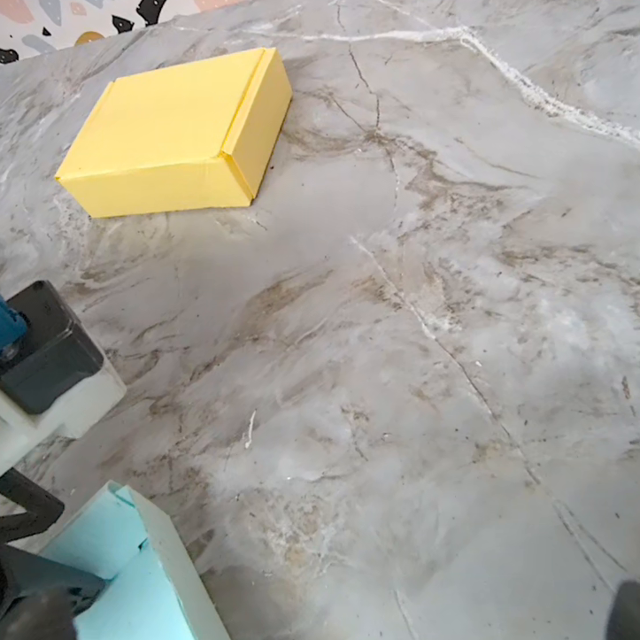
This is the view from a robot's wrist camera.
| true length of the yellow box | 16.5 centimetres |
